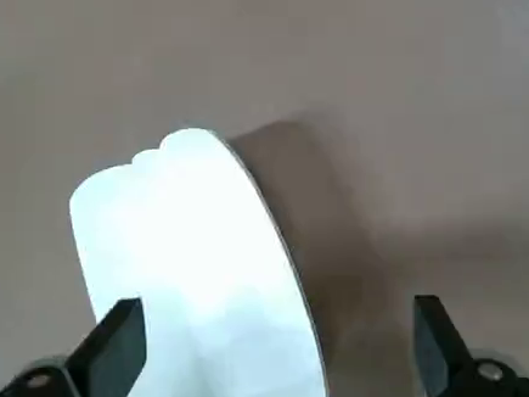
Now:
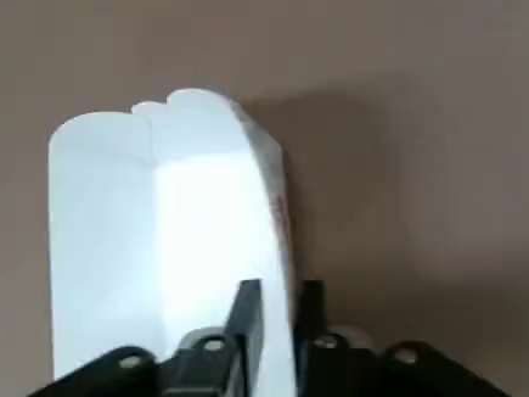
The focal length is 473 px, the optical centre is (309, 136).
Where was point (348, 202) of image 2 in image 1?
[313, 227]
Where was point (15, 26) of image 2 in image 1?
[37, 60]
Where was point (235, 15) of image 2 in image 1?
[227, 72]
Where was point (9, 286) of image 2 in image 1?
[37, 280]
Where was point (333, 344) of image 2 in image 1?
on the gripper
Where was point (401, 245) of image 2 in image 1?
[351, 261]
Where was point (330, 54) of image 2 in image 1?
[302, 112]
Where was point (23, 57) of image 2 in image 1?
[45, 89]
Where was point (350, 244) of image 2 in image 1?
[314, 259]
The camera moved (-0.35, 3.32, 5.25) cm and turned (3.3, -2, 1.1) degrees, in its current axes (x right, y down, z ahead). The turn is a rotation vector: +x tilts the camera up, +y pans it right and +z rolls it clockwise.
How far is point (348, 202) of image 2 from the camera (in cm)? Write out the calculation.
In image 1: (313, 227)
Lens distortion: small
With the camera's turn undone = (313, 227) rotated by (-3.3, 2, -1.1) degrees = (332, 255)
Shift in y = 255 − 202 = 53 px
Pixels from centre = 255 − 136 = 119 px
Depth = (focal length × move down − pixels from centre × move ahead) ÷ shift = (473 × 3.32 − 119 × 5.25) ÷ 53 = (1570.36 − 624.75) ÷ 53 = 945.61 ÷ 53 = 17.8 cm
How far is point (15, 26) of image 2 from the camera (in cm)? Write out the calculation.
In image 1: (37, 60)
Lens distortion: small
With the camera's turn undone = (37, 60) rotated by (-3.3, 2, -1.1) degrees = (59, 94)
Shift in y = 94 − 26 = 68 px
Pixels from centre = 94 − 136 = -42 px
Depth = (focal length × move down − pixels from centre × move ahead) ÷ shift = (473 × 3.32 − (-42) × 5.25) ÷ 68 = (1570.36 − (-220.5)) ÷ 68 = 1790.86 ÷ 68 = 26.3 cm
